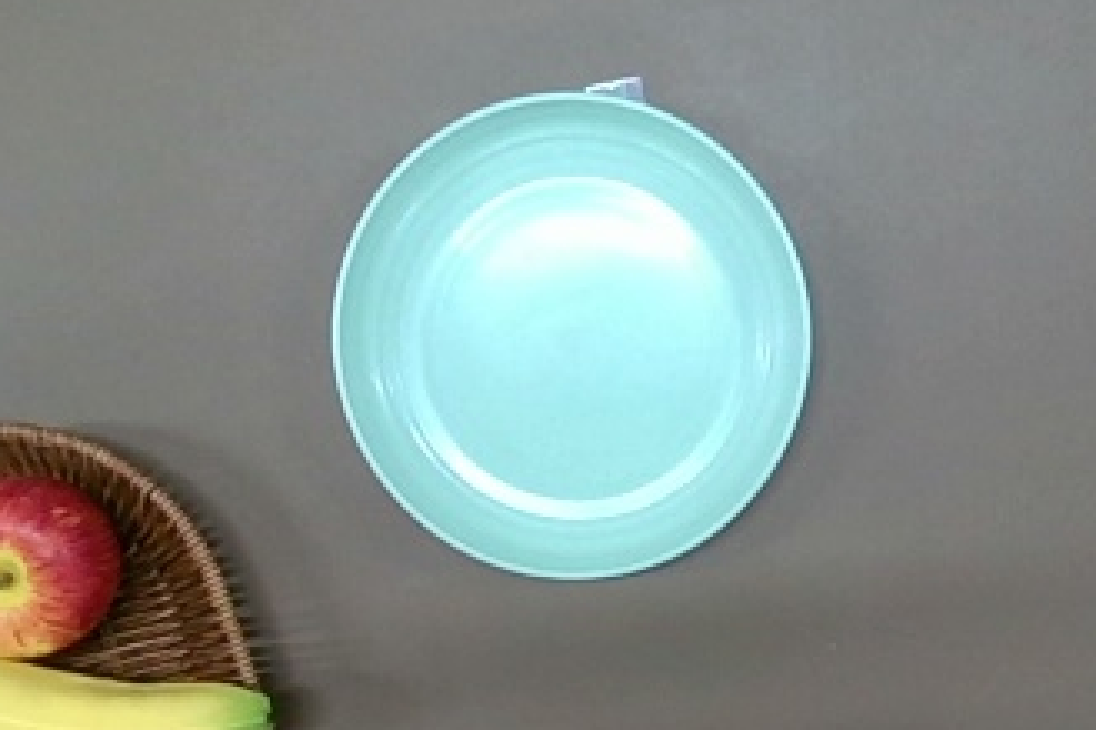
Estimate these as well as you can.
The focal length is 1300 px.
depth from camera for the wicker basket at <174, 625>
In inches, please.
22.2 in
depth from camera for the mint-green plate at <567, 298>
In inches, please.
21.4 in
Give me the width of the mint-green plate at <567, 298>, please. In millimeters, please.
195 mm
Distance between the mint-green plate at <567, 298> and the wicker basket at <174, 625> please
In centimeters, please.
22.2 cm
